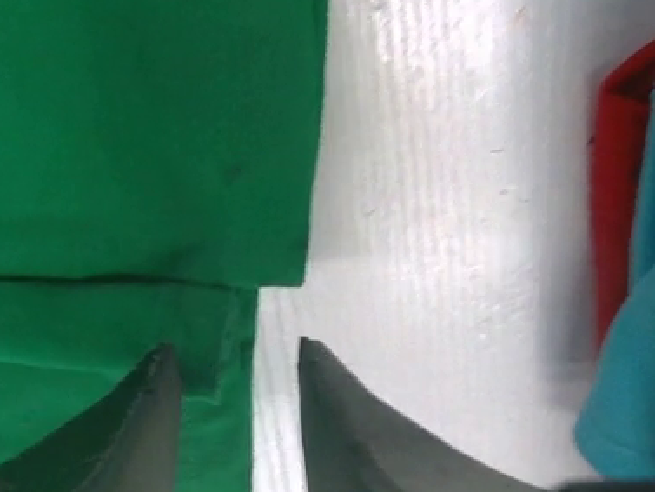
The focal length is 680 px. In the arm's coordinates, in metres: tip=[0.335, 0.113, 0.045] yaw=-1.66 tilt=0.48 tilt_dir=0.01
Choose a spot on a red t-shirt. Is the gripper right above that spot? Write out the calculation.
Red t-shirt: pixel (624, 179)
Spot straight below the gripper: (245, 308)
Offset right in the picture ≈ 0.084 m
Offset up in the picture ≈ 0.035 m
Picture right, in the arm's axes = (cos(yaw), sin(yaw)) = (cos(-1.66), sin(-1.66)) = (-0.089, -0.996)
Picture up, in the arm's axes = (-sin(yaw), cos(yaw)) = (0.996, -0.089)
Move = offset right · picture right + offset up · picture up = 0.084 · (-0.089, -0.996) + 0.035 · (0.996, -0.089) = (0.027, -0.087) m
Goal = tip + move = (0.335, 0.113) + (0.027, -0.087) = (0.362, 0.026) m
Distance to move = √(0.027² + (-0.087)²) = 0.091 m
Lined up (within 0.02 m)? 0.091 ≥ 0.02, so no
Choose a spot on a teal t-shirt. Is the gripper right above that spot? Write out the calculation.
Teal t-shirt: pixel (638, 388)
Spot straight below the gripper: (245, 308)
Offset right in the picture ≈ 0.087 m
Offset up in the picture ≈ -0.006 m
Picture right, in the arm's axes = (cos(yaw), sin(yaw)) = (cos(-1.66), sin(-1.66)) = (-0.089, -0.996)
Picture up, in the arm's axes = (-sin(yaw), cos(yaw)) = (0.996, -0.089)
Move = offset right · picture right + offset up · picture up = 0.087 · (-0.089, -0.996) + (-0.006) · (0.996, -0.089) = (-0.014, -0.086) m
Goal = tip + move = (0.335, 0.113) + (-0.014, -0.086) = (0.321, 0.027) m
Distance to move = √((-0.014)² + (-0.086)²) = 0.087 m
Lined up (within 0.02 m)? 0.087 ≥ 0.02, so no
